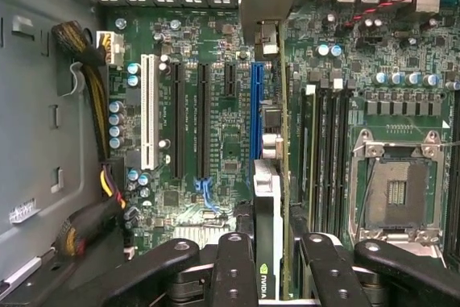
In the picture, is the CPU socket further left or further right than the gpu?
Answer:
right
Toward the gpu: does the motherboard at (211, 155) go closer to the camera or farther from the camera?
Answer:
closer
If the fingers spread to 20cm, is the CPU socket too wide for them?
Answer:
no
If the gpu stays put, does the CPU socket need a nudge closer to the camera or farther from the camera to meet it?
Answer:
closer
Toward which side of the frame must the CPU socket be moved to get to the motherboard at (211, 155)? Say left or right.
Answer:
left
